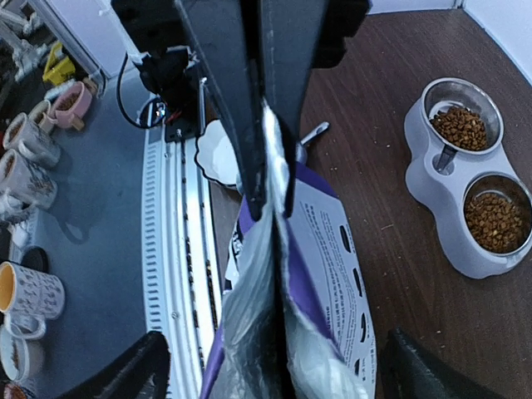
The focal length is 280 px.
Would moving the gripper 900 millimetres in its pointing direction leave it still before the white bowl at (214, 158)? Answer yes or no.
No.
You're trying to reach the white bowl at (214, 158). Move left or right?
Horizontally, the white bowl at (214, 158) is offset from the gripper to the left.
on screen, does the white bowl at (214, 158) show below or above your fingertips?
In the frame, the white bowl at (214, 158) is above the fingertips.
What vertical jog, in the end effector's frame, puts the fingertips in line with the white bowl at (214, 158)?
The gripper's vertical error to the white bowl at (214, 158), expressed in its own frame, is 34 millimetres down.
